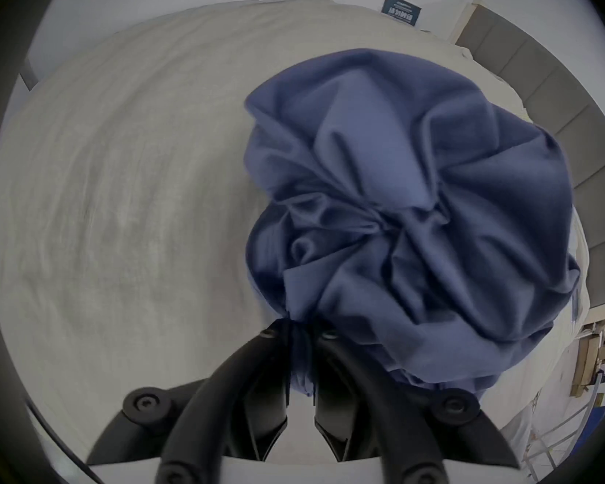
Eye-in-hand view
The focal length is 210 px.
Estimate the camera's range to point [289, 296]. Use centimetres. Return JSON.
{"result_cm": 10.1}
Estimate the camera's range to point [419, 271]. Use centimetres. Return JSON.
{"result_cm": 10.0}
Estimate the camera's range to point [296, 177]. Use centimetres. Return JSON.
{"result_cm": 11.1}
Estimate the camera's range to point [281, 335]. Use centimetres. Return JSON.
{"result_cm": 8.5}
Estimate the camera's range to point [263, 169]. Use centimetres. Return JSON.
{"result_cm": 11.0}
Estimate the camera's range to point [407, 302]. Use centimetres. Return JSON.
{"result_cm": 9.4}
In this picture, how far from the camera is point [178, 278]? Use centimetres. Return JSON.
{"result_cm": 11.1}
